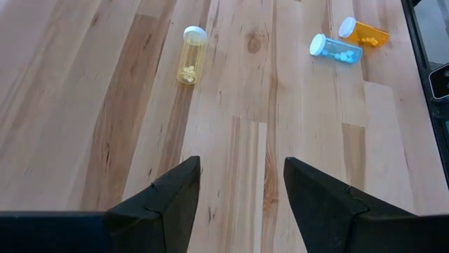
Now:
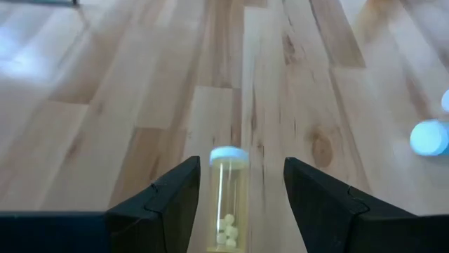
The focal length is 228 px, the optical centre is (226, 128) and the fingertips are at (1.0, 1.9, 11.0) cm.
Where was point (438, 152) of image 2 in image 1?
[318, 53]
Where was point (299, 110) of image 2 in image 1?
[246, 20]
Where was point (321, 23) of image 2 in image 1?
out of view
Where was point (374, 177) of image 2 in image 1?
[281, 62]
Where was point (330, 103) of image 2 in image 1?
[267, 19]
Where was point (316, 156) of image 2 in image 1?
[250, 47]
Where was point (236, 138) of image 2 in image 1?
[202, 27]
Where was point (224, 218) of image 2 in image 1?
[189, 67]
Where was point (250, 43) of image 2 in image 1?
out of view
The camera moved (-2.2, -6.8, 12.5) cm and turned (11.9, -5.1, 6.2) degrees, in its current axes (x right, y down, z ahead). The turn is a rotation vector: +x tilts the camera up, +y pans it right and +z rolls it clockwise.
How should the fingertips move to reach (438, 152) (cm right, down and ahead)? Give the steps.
Same point in image 1: (318, 53)
Lens distortion: small
With the camera's turn undone = (318, 53) rotated by (-11.9, 5.1, -6.2) degrees = (331, 91)
Parallax in x = 331 - 438 = -107 px
Pixels from centre = 331 - 226 = 105 px
Depth = (focal length × move right - pixels from centre × move ahead) / parallax = (228 × (-2.2) - 105 × 12.5) / (-107) = (-501.6 - 1312.5) / (-107) = -1814.1 / (-107) = 17.0 cm
Right of the camera ≈ 16.0 cm
Down from the camera ≈ 1.8 cm
Offset = (right, down, depth) - fingertips = (16.0, 1.8, 17.0) - (1.0, 1.9, 11.0) = (15.0, -0.1, 6.0) cm
If I closed now, would that point be between the fingertips? no
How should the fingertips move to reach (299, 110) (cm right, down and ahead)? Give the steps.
Same point in image 1: (246, 20)
Lens distortion: small
With the camera's turn undone = (246, 20) rotated by (-11.9, 5.1, -6.2) degrees = (256, 70)
Parallax in x = 256 - 299 = -43 px
Pixels from centre = 256 - 226 = 30 px
Depth = (focal length × move right - pixels from centre × move ahead) / parallax = (228 × (-2.2) - 30 × 12.5) / (-43) = (-501.6 - 375) / (-43) = -876.6 / (-43) = 20.4 cm
Right of the camera = (x - centre x) × depth / focal length = (299 - 226) × 20.4 / 228 = 6.5 cm
Down from the camera = (y - centre y) × depth / focal length = (110 - 128) × 20.4 / 228 = -1.6 cm
Offset = (right, down, depth) - fingertips = (6.5, -1.6, 20.4) - (1.0, 1.9, 11.0) = (5.5, -3.5, 9.4) cm
If I closed now, would that point be between the fingertips? no
